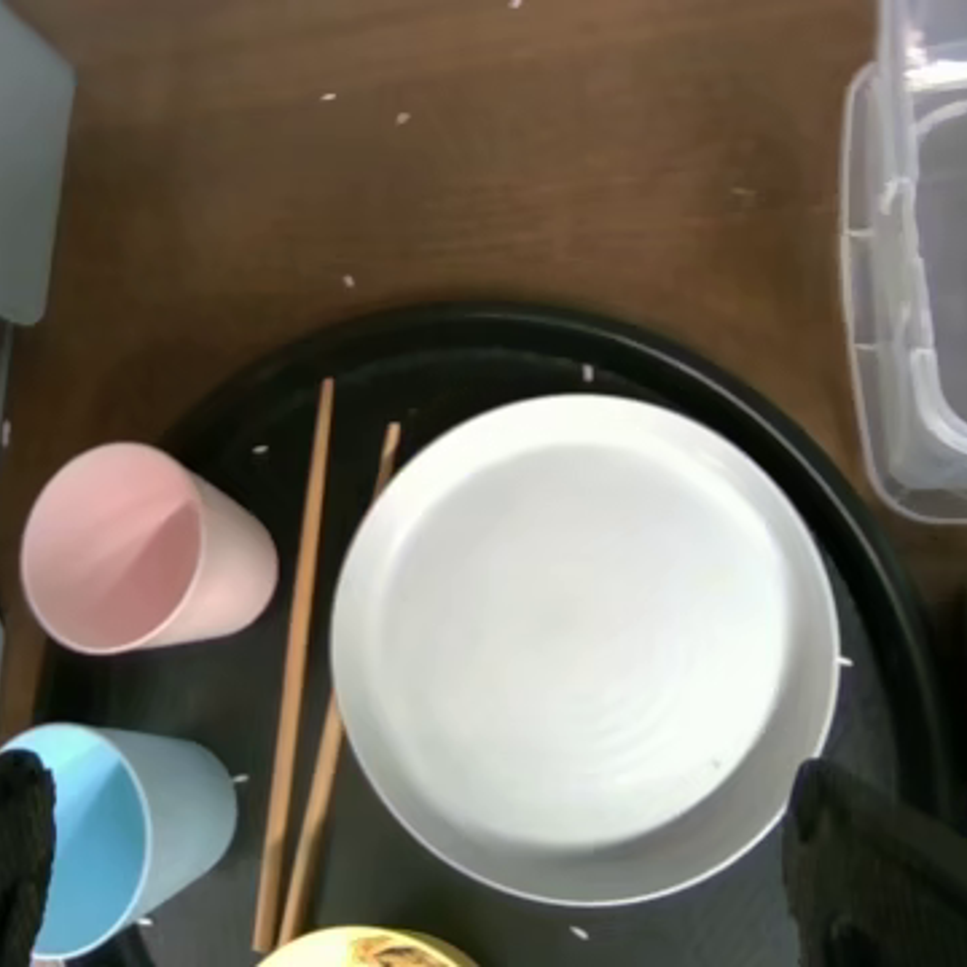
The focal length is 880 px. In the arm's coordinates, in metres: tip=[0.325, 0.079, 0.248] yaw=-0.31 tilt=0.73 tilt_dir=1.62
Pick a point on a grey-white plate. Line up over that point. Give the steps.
Grey-white plate: pixel (586, 632)
Spot straight below the gripper: (613, 731)
Error right in the picture: about -0.008 m
Error up in the picture: about 0.037 m
Picture right, in the arm's axes = (cos(yaw), sin(yaw)) = (cos(-0.31), sin(-0.31)) = (0.952, -0.305)
Picture up, in the arm's axes = (-sin(yaw), cos(yaw)) = (0.305, 0.952)
Move = error right * picture right + error up * picture up = -0.008 * (0.952, -0.305) + 0.037 * (0.305, 0.952) = (0.004, 0.038) m
New position = tip + move = (0.325, 0.079) + (0.004, 0.038) = (0.329, 0.117) m
Length of the move = sqrt(0.004^2 + 0.038^2) = 0.038 m
Lined up already (within 0.02 m)? 0.038 >= 0.02, so no
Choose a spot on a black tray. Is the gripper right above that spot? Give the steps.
Black tray: pixel (431, 363)
Spot straight below the gripper: (613, 731)
Error right in the picture: about -0.071 m
Error up in the picture: about 0.155 m
Picture right, in the arm's axes = (cos(yaw), sin(yaw)) = (cos(-0.31), sin(-0.31)) = (0.952, -0.305)
Picture up, in the arm's axes = (-sin(yaw), cos(yaw)) = (0.305, 0.952)
Move = error right * picture right + error up * picture up = -0.071 * (0.952, -0.305) + 0.155 * (0.305, 0.952) = (-0.020, 0.169) m
New position = tip + move = (0.325, 0.079) + (-0.020, 0.169) = (0.305, 0.248) m
Length of the move = sqrt((-0.020)^2 + 0.169^2) = 0.170 m
Lined up (within 0.02 m)? 0.170 >= 0.02, so no
